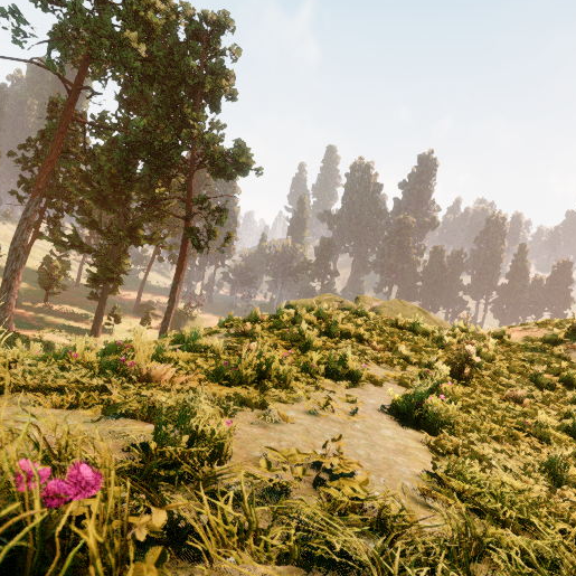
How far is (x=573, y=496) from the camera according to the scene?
260cm

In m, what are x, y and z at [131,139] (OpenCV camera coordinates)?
(-11.65, -11.07, 27.79)

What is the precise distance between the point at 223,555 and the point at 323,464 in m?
0.89

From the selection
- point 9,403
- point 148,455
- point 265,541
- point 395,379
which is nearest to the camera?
point 265,541

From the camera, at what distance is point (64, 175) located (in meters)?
43.3

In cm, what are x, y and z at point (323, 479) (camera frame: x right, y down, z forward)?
(18, 96, 175)

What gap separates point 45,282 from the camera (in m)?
49.9

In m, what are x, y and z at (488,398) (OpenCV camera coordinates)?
(3.47, 1.93, 5.97)

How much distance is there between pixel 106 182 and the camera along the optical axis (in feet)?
119

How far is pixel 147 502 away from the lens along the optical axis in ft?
3.47

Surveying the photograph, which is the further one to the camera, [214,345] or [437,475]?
[214,345]

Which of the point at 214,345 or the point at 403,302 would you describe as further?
the point at 403,302

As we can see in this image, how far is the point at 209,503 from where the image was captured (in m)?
1.20

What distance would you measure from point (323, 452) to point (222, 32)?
122ft

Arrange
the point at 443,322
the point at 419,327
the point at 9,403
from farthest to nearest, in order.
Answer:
the point at 443,322, the point at 419,327, the point at 9,403

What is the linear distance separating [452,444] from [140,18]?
3510 centimetres

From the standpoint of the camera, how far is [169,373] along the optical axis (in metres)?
3.34

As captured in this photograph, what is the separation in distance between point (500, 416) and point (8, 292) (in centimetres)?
3425

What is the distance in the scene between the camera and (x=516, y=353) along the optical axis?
424 inches

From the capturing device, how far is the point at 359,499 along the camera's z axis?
160 centimetres

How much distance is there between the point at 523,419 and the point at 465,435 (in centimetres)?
188

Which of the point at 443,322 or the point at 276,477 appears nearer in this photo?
the point at 276,477

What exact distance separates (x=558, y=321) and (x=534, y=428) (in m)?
11.8
